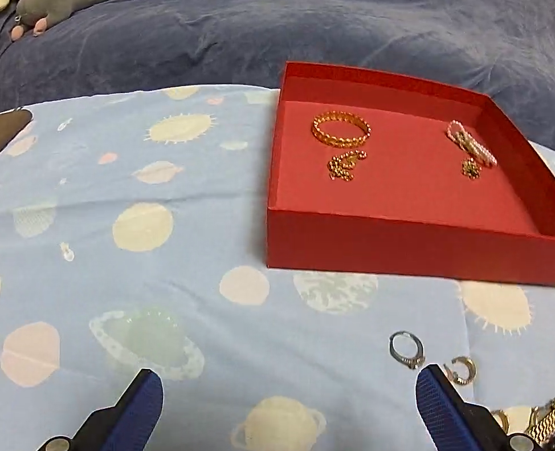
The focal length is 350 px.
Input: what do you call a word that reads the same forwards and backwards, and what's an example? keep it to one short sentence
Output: it's called a palindrome, like "level".
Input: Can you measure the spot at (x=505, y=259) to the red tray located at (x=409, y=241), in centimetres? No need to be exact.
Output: 7 cm
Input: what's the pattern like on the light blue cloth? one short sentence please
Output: it's covered in pale planets and suns.
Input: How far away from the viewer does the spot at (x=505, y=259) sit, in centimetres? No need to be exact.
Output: 20 cm
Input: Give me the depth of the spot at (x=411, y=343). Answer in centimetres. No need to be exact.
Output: 18 cm
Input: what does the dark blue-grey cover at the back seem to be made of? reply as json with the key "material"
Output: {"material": "plush fabric"}
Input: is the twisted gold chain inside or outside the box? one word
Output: inside
